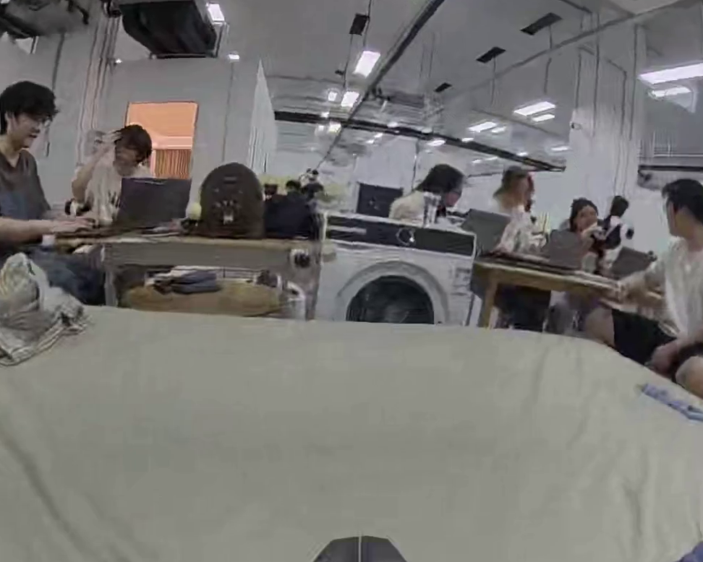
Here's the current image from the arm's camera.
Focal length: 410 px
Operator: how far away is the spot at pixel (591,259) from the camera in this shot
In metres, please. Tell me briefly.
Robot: It's about 2.11 m away.
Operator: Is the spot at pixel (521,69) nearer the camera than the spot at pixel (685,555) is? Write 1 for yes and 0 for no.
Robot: 0
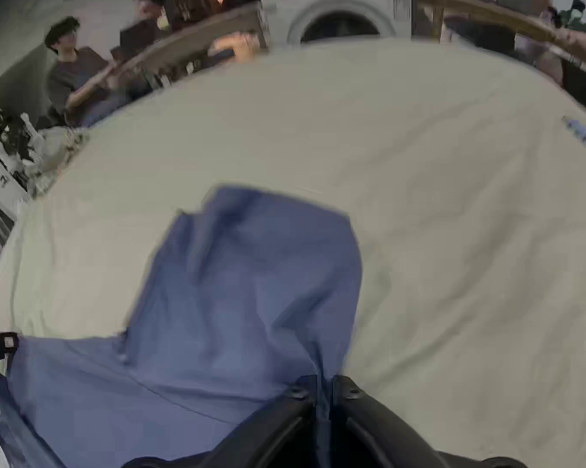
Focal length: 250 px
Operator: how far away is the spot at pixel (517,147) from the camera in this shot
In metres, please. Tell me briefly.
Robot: It's about 0.19 m away.
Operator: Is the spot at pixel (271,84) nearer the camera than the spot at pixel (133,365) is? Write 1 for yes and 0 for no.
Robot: 0
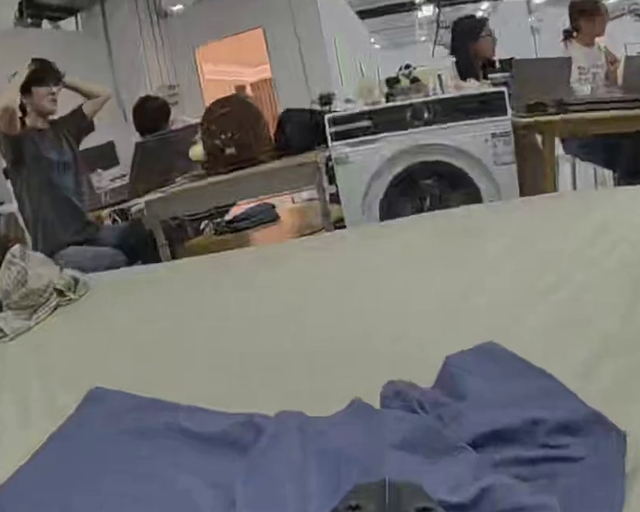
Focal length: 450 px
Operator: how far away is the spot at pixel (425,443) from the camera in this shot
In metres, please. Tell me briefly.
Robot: It's about 0.30 m away.
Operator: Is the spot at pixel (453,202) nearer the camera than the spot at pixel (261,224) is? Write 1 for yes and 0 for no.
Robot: 1
